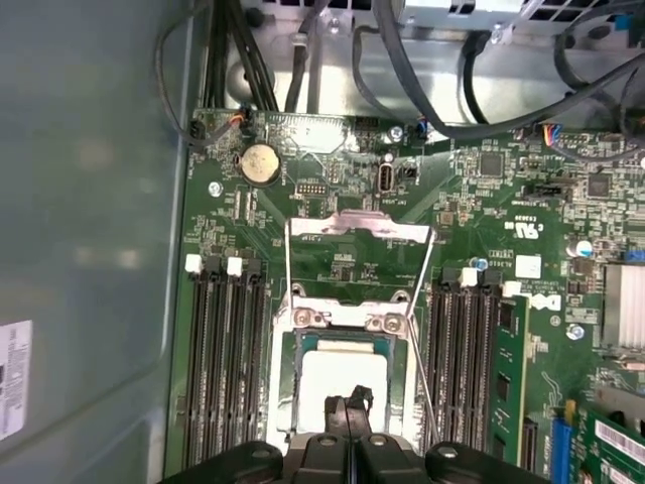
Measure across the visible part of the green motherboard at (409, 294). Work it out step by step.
True span ≈ 22.5 cm
Opposite edges: (179, 294), (604, 295)
Apparent span = √((604 − 179)² + (295 − 294)²) = 425 px
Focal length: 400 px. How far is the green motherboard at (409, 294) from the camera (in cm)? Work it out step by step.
Distance from the camera = focal length × true span ÷ apparent span = 400 × 22.5 ÷ 425 = 21.2 cm
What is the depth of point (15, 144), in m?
0.098
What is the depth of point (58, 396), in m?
0.124
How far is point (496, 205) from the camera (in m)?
0.212
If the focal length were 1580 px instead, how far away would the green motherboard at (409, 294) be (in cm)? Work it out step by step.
Distance from the camera = focal length × true span ÷ apparent span = 1580 × 22.5 ÷ 425 = 83.6 cm
